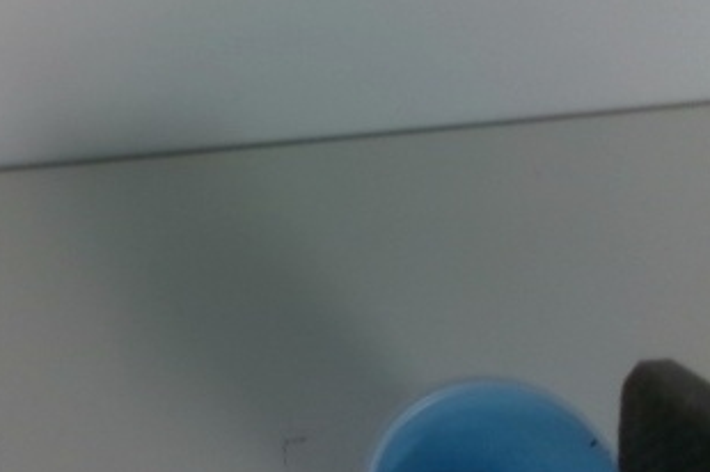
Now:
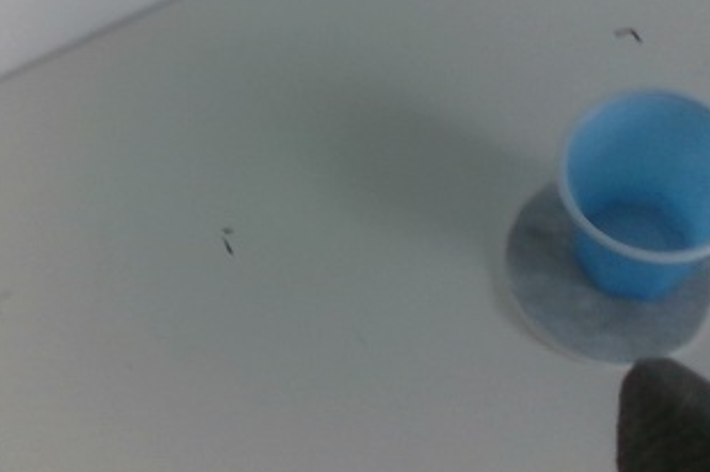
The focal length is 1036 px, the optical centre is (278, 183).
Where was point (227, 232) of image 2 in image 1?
out of view
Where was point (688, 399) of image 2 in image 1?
on the gripper
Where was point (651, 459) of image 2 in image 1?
on the gripper
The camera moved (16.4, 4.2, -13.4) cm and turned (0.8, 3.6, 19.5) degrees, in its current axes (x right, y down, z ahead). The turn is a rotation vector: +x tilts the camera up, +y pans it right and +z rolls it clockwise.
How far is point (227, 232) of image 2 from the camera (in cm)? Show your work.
Match in image 1: out of view, so can't triangulate
Depth ≈ 48.7 cm
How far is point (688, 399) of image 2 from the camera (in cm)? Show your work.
Match in image 1: it moves with the camera, so can't triangulate
Depth ≈ 10.4 cm
